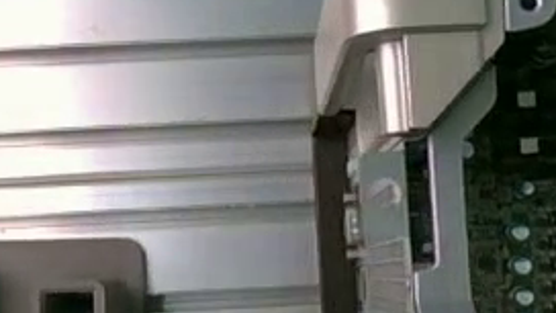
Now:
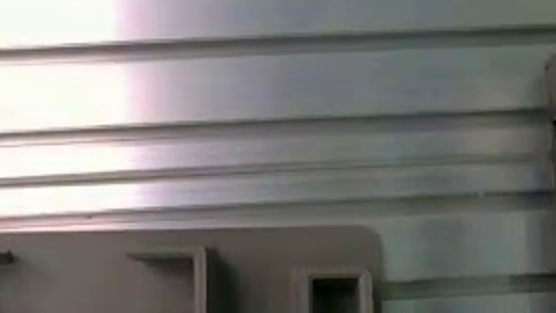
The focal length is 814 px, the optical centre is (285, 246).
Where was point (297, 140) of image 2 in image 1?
[64, 152]
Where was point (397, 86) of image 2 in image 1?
[165, 98]
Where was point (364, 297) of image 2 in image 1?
[98, 312]
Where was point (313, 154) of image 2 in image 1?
[80, 166]
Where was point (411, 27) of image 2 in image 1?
[181, 38]
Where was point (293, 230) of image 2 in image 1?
[54, 242]
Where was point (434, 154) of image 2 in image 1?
[202, 166]
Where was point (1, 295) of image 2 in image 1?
out of view
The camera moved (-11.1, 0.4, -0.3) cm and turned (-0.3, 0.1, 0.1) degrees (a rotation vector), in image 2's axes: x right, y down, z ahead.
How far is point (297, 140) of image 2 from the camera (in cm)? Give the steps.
In image 1: (64, 152)
Lens distortion: small
Without the rotation = (64, 152) rotated by (0.3, -0.1, -0.1) degrees = (62, 148)
Shift in x = 62 − 297 = -235 px
Pixels from centre = 62 − 285 = -223 px
Depth = (focal length × move right − pixels from centre × move ahead) / shift = (814 × (-11.1) − (-223) × (-0.3)) / (-235) = (-9035.4 − 66.9) / (-235) = -9102.3 / (-235) = 38.7 cm
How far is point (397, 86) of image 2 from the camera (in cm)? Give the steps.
In image 1: (165, 98)
Lens distortion: small
Without the rotation = (165, 98) rotated by (0.3, -0.1, -0.1) degrees = (163, 94)
Shift in x = 163 − 397 = -234 px
Pixels from centre = 163 − 285 = -122 px
Depth = (focal length × move right − pixels from centre × move ahead) / shift = (814 × (-11.1) − (-122) × (-0.3)) / (-234) = (-9035.4 − 36.6) / (-234) = -9072 / (-234) = 38.8 cm
